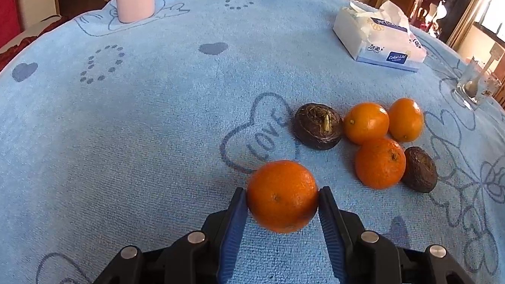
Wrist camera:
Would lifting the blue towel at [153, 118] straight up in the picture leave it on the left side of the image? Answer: yes
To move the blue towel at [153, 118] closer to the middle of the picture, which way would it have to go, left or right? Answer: right
